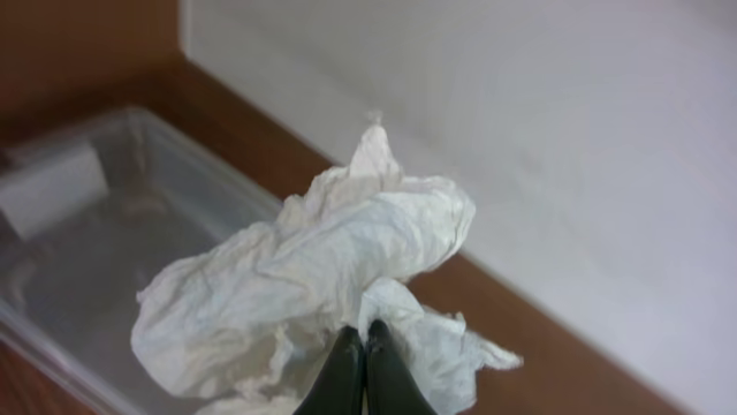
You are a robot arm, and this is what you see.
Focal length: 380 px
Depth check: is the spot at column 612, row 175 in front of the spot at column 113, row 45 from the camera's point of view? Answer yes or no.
yes
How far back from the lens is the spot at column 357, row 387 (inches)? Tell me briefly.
Roughly 2.5 in.
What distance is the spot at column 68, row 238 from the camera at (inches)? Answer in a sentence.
The spot at column 68, row 238 sits about 14.5 in away.
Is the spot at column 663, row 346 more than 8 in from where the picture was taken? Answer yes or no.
yes
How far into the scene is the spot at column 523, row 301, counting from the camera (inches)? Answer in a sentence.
The camera is 21.0 in from the spot at column 523, row 301.
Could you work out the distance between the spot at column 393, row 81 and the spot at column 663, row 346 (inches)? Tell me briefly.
Somewhere around 18.6 in.
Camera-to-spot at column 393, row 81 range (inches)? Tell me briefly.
17.8 in.
